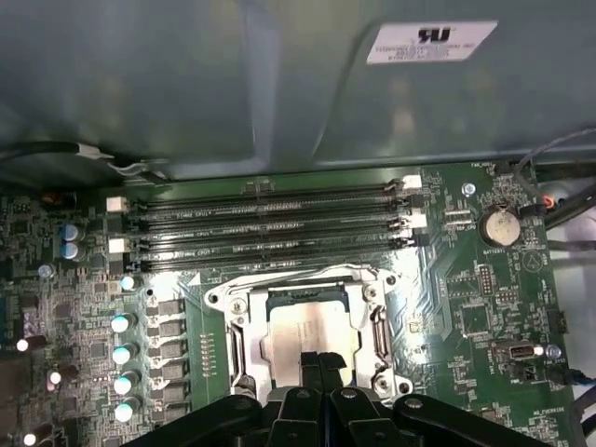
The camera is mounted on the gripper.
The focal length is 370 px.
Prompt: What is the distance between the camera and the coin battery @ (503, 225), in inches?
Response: 8.0 inches.

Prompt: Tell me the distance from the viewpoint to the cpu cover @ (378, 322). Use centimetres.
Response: 19.0 centimetres.

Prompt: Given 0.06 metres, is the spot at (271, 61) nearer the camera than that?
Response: No.

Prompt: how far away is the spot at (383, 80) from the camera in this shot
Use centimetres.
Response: 11.5 centimetres.

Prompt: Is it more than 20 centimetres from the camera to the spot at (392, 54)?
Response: No.

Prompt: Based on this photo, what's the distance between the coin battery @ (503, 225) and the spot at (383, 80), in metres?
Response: 0.132 metres.

